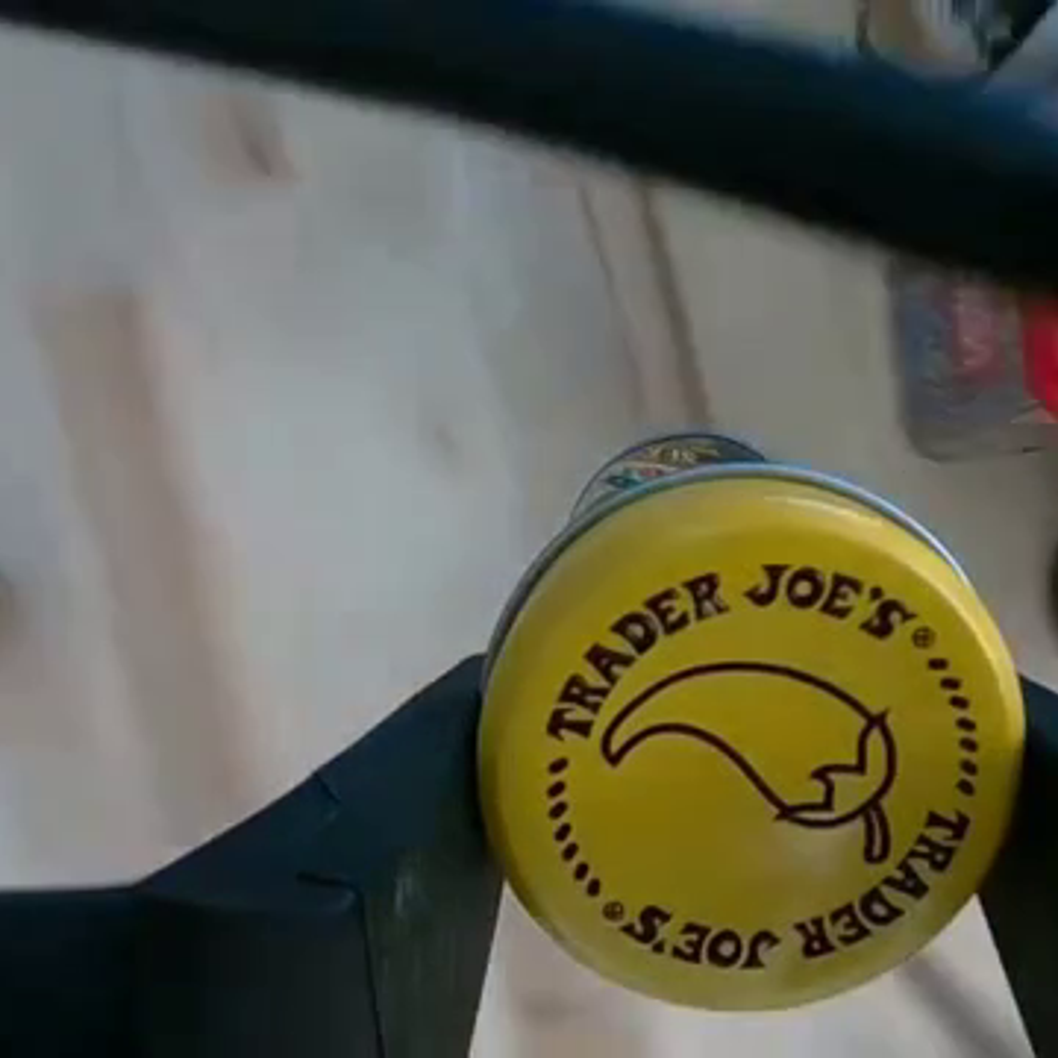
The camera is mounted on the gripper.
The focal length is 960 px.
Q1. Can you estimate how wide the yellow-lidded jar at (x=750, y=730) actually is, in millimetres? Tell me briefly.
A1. The estimated width of the yellow-lidded jar at (x=750, y=730) is 48 millimetres.

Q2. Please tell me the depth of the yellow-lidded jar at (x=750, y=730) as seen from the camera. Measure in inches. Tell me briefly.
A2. The z-distance from the camera to the yellow-lidded jar at (x=750, y=730) is 3.2 inches.

